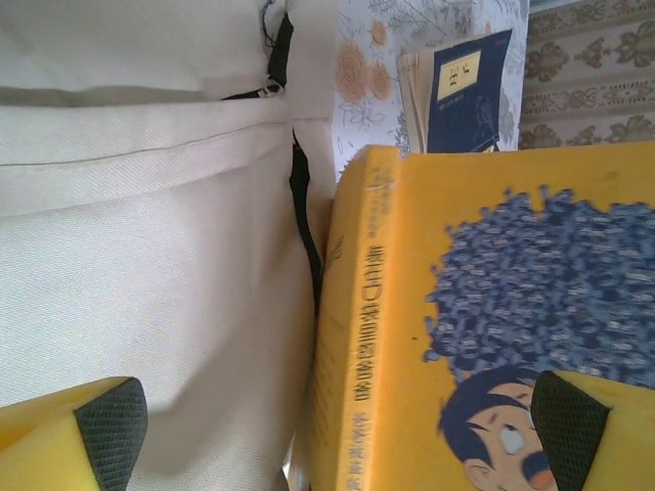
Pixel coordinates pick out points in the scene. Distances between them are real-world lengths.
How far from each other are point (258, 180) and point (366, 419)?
0.446ft

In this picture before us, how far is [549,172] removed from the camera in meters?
0.155

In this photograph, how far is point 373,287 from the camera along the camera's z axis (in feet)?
0.533

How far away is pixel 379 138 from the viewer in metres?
0.348

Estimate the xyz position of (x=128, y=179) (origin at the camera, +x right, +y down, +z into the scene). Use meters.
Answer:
(-0.078, -0.026, 0.152)

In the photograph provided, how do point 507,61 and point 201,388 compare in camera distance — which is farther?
point 507,61

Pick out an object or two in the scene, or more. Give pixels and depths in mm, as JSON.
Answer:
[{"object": "zipper", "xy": [299, 194], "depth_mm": 253}]

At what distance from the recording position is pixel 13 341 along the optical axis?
13.9 centimetres

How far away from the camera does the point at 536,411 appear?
0.093 m

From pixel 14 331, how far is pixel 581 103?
31.26 inches

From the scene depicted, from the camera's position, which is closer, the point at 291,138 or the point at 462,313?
the point at 462,313

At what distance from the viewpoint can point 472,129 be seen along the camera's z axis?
1.463 ft

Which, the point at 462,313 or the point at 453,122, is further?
the point at 453,122

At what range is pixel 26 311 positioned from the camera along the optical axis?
0.464 ft

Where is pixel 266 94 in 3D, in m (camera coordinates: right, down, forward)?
(-0.032, -0.075, 0.197)

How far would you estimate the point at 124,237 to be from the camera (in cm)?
16.1

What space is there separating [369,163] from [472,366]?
0.090 m

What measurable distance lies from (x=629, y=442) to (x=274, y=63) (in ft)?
0.670
